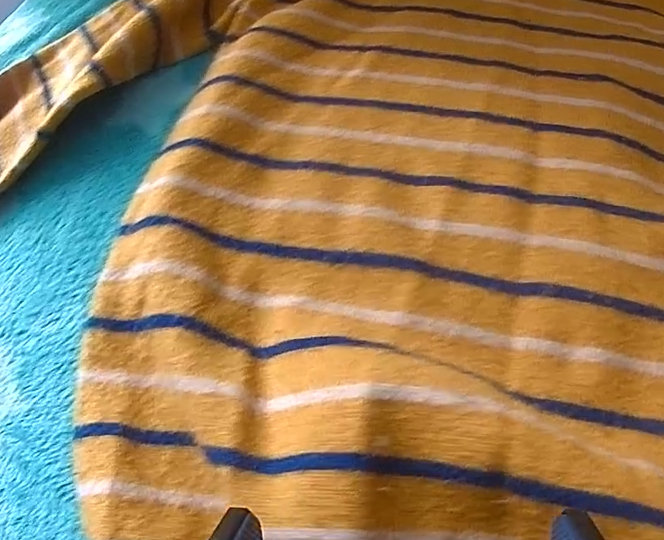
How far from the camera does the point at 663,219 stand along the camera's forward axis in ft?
0.55

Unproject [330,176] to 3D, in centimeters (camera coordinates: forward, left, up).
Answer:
(20.3, 0.1, 3.7)

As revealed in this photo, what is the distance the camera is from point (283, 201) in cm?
20.1

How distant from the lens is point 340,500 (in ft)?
0.39

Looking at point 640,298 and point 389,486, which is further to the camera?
point 640,298

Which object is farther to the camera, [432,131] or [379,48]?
[379,48]

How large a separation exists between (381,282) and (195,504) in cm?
9.6

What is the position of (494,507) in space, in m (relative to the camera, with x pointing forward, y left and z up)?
(0.118, -0.041, -0.061)

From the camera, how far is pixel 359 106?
223 millimetres

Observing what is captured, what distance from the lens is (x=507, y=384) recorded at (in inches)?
5.90

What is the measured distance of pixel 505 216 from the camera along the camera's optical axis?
0.18 m

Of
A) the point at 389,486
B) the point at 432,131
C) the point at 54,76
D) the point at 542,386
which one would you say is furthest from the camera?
the point at 54,76

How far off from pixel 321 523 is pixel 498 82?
0.651 feet

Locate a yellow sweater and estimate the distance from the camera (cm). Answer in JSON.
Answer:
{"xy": [498, 286], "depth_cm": 16.9}

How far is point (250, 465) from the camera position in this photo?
13.5cm

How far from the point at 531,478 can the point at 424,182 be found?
4.66 inches

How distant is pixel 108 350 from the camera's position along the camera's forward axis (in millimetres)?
179

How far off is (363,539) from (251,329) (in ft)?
0.27
